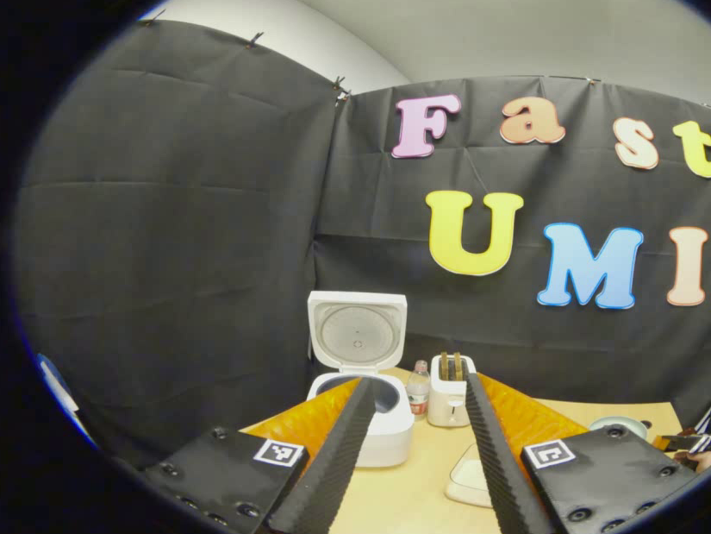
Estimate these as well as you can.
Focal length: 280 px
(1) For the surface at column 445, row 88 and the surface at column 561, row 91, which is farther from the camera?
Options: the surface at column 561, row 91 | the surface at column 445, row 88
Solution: the surface at column 445, row 88
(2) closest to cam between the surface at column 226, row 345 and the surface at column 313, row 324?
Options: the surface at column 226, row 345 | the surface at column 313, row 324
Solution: the surface at column 313, row 324
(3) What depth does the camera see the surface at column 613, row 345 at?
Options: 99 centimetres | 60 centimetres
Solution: 60 centimetres
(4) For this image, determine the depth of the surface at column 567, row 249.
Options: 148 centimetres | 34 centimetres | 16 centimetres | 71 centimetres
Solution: 71 centimetres
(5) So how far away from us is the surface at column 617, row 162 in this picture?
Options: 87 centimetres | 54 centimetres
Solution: 54 centimetres
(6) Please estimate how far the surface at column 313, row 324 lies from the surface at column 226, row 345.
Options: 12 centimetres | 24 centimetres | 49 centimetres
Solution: 49 centimetres
